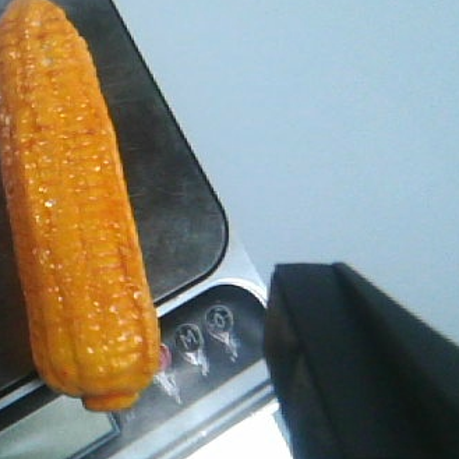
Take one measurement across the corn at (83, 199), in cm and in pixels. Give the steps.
Real size ≈ 3.7 cm
Opposite edges: (9, 213), (126, 192)
Apparent size = √((126 - 9)² + (213 - 192)²) = 119 px
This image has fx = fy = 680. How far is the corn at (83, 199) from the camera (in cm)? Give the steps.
Distance from the camera = focal length · real size / apparent size = 680 · 3.7 / 119 = 21.1 cm
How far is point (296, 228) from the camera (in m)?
0.309
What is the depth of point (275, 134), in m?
0.320
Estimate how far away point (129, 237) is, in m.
0.206
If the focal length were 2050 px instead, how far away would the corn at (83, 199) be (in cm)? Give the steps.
Distance from the camera = focal length · real size / apparent size = 2050 · 3.7 / 119 = 63.7 cm
